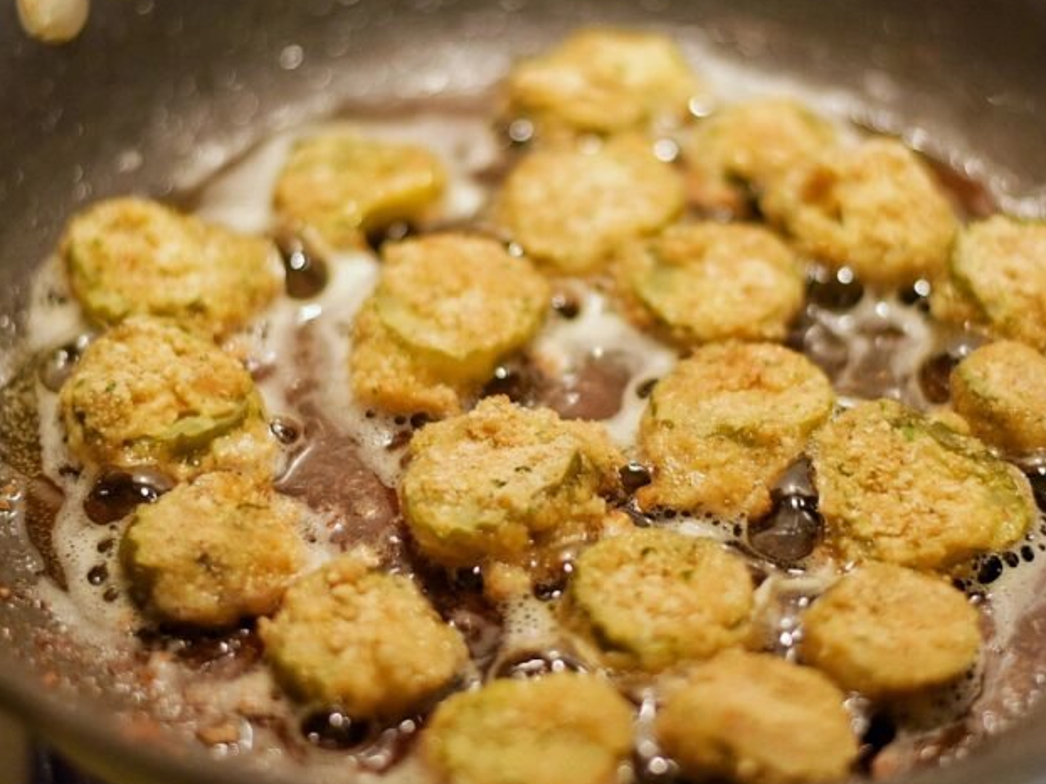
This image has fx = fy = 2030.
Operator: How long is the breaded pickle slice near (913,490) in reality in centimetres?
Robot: 4.2 centimetres.
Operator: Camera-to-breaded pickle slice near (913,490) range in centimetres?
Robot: 37.5 centimetres.
